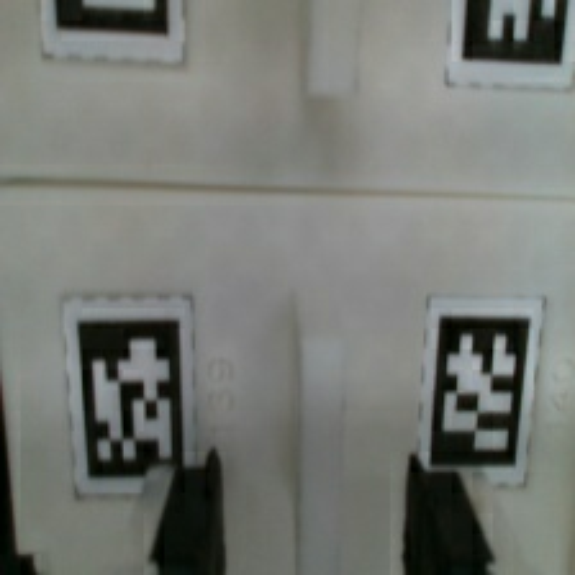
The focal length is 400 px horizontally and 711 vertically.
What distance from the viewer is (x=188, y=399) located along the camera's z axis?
0.274 ft

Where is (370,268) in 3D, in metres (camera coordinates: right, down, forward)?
(0.016, -0.002, 0.081)

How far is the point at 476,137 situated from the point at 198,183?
5.3cm

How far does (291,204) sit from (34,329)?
52mm

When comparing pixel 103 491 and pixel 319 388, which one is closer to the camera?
pixel 319 388

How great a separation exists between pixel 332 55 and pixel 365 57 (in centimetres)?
2.0

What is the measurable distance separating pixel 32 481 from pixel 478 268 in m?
0.095

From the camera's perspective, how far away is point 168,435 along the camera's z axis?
0.084 m

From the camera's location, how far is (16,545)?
3.39 inches

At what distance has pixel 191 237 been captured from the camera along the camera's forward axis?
78mm

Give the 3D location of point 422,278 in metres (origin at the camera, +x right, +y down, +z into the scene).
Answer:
(0.027, -0.001, 0.082)

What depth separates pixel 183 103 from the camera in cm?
7.5

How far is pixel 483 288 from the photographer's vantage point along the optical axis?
0.274 feet

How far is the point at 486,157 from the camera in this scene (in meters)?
0.079

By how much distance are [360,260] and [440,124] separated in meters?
0.021

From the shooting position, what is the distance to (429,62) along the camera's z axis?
76 millimetres

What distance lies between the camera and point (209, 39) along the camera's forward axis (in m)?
0.073

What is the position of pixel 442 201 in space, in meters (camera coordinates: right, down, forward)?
(0.030, -0.009, 0.080)
